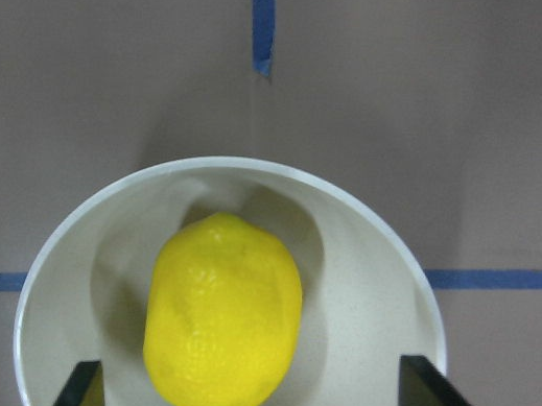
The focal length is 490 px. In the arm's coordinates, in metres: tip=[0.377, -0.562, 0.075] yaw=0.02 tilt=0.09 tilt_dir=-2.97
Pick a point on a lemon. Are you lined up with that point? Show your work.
Lemon: pixel (225, 301)
Spot straight below the gripper: (249, 338)
Gap right in the image ≈ -0.009 m
Gap up in the image ≈ 0.015 m
Image right, in the arm's axes = (cos(yaw), sin(yaw)) = (cos(0.02), sin(0.02)) = (1.000, 0.020)
Image up, in the arm's axes = (-sin(yaw), cos(yaw)) = (-0.020, 1.000)
Move = gap right × image right + gap up × image up = -0.009 × (1.000, 0.020) + 0.015 × (-0.020, 1.000) = (-0.009, 0.015) m
New position = tip + move = (0.377, -0.562) + (-0.009, 0.015) = (0.368, -0.547) m
Length of the move = √((-0.009)² + 0.015²) = 0.017 m
Lined up (within 0.02 m)? 0.017 < 0.02, so yes
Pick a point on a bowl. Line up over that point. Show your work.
Bowl: pixel (371, 311)
Spot straight below the gripper: (249, 338)
Gap right in the image ≈ 0.050 m
Gap up in the image ≈ 0.002 m
Image right, in the arm's axes = (cos(yaw), sin(yaw)) = (cos(0.02), sin(0.02)) = (1.000, 0.020)
Image up, in the arm's axes = (-sin(yaw), cos(yaw)) = (-0.020, 1.000)
Move = gap right × image right + gap up × image up = 0.050 × (1.000, 0.020) + 0.002 × (-0.020, 1.000) = (0.050, 0.003) m
New position = tip + move = (0.377, -0.562) + (0.050, 0.003) = (0.427, -0.559) m
Length of the move = √(0.050² + 0.003²) = 0.050 m
Lined up before moving (within 0.02 m)? 0.050 ≥ 0.02, so no
